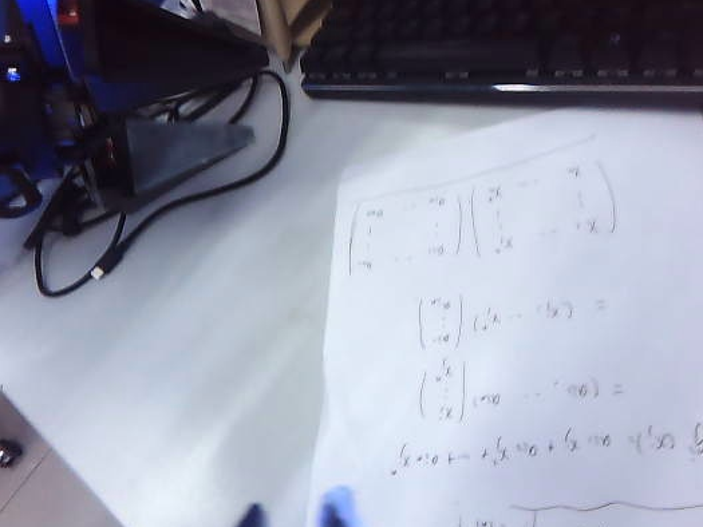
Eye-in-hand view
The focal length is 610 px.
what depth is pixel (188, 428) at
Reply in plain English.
That's 35.2 centimetres.
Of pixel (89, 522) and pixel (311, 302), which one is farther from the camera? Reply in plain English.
That's pixel (89, 522).
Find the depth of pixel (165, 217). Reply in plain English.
Around 47.0 centimetres.
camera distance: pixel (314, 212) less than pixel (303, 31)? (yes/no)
yes
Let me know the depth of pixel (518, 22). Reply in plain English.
I'd estimate 36.2 centimetres.
